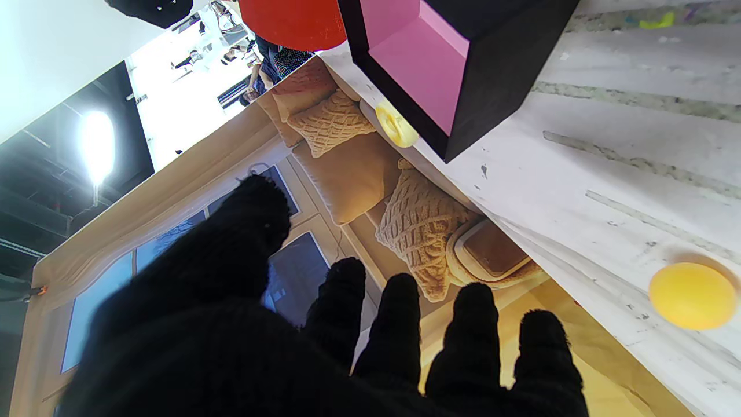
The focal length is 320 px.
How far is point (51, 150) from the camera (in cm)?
331.8
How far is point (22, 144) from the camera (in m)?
3.08
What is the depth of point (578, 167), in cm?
23.6
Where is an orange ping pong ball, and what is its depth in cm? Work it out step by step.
Location: (692, 295)
Edges: (686, 329), (699, 263)
Span in the image = √((699 − 686)² + (329 − 263)²) = 67 px
Physical span ≈ 4.1 cm
Depth = focal length × physical span / span in the image = 320 × 4.1 / 67 = 19.6 cm
